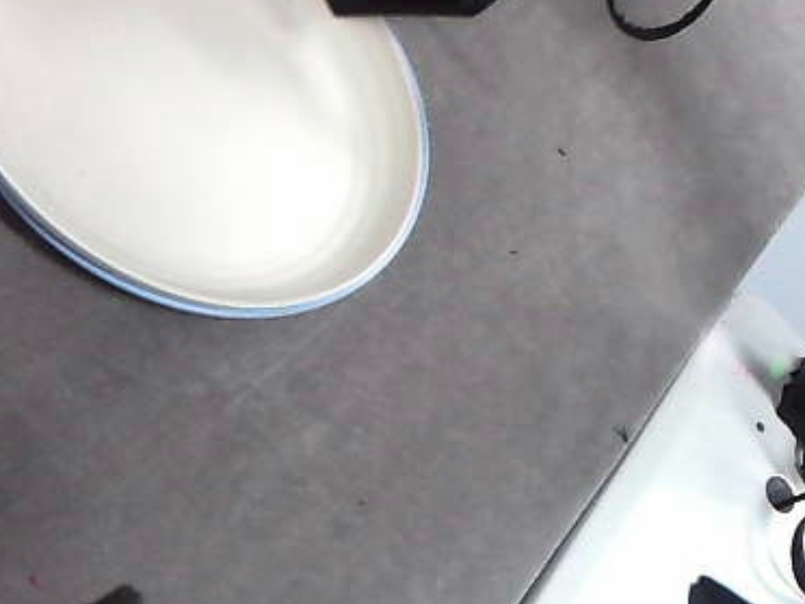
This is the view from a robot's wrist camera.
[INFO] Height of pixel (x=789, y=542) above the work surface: 0.000 m
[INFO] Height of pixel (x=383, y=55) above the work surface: 0.016 m
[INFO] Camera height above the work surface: 0.351 m
